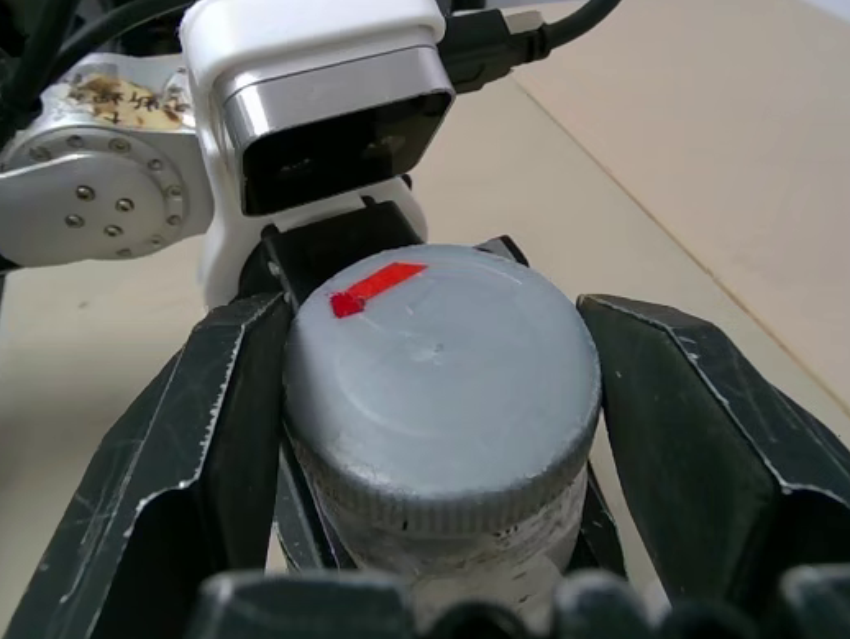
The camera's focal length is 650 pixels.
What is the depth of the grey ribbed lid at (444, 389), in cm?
8.8
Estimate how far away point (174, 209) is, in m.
0.19
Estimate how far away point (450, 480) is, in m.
0.08
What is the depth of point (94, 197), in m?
0.18
